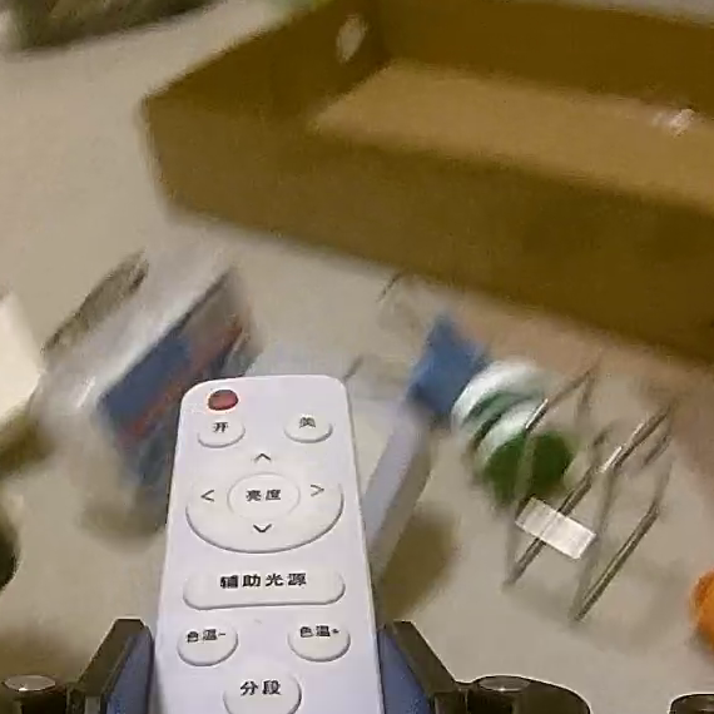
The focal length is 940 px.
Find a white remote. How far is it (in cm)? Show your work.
Position in the image: (267, 618)
Endpoints: (155, 639), (376, 635)
Apparent size = sqrt((376 - 155)**2 + (639 - 635)**2) = 221 px
Real size ~ 3.0 cm
Depth = focal length * real size / apparent size = 940 * 3.0 / 221 = 12.8 cm
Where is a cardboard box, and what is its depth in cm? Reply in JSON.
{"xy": [530, 189], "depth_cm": 32.8}
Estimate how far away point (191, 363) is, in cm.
31.7
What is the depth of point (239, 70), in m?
0.489
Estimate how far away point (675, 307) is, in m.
0.318
